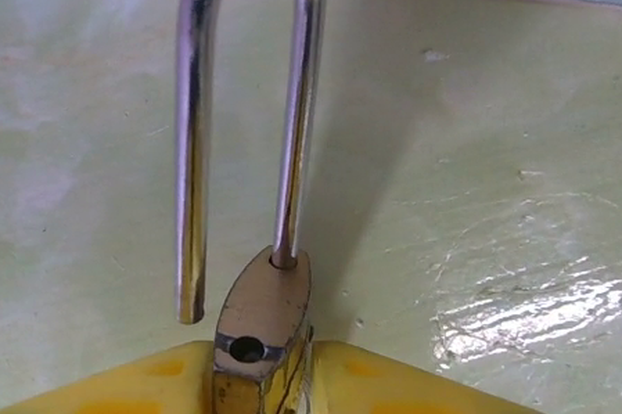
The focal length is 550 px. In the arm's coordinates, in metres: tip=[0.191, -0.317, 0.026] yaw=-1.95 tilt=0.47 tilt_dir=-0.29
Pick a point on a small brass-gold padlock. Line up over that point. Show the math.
Small brass-gold padlock: at (261, 320)
Going straight down, the gripper lands at: (263, 334)
Gap right in the picture ≈ 0.001 m
Gap up in the picture ≈ 0.007 m
Picture right, in the arm's axes = (cos(yaw), sin(yaw)) = (cos(-1.95), sin(-1.95)) = (-0.370, -0.929)
Picture up, in the arm's axes = (-sin(yaw), cos(yaw)) = (0.929, -0.370)
Move = gap right * picture right + gap up * picture up = 0.001 * (-0.370, -0.929) + 0.007 * (0.929, -0.370) = (0.006, -0.004) m
Goal = tip + move = (0.191, -0.317) + (0.006, -0.004) = (0.197, -0.321) m
Distance to move = sqrt(0.006^2 + (-0.004)^2) = 0.007 m
Already lined up (within 0.02 m)? 0.007 < 0.02, so yes
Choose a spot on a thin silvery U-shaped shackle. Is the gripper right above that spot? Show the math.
Thin silvery U-shaped shackle: at (191, 108)
Going straight down, the gripper lands at: (263, 334)
Gap right in the picture ≈ -0.008 m
Gap up in the picture ≈ 0.038 m
Picture right, in the arm's axes = (cos(yaw), sin(yaw)) = (cos(-1.95), sin(-1.95)) = (-0.370, -0.929)
Picture up, in the arm's axes = (-sin(yaw), cos(yaw)) = (0.929, -0.370)
Move = gap right * picture right + gap up * picture up = -0.008 * (-0.370, -0.929) + 0.038 * (0.929, -0.370) = (0.038, -0.007) m
Goal = tip + move = (0.191, -0.317) + (0.038, -0.007) = (0.229, -0.324) m
Distance to move = sqrt(0.038^2 + (-0.007)^2) = 0.039 m
Lined up (within 0.02 m)? 0.039 >= 0.02, so no
